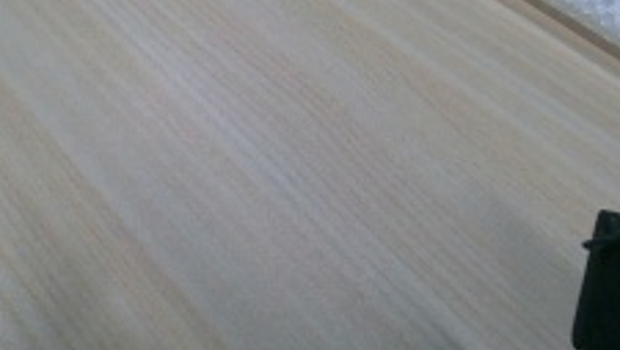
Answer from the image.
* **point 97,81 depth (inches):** 5
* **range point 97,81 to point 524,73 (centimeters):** 10
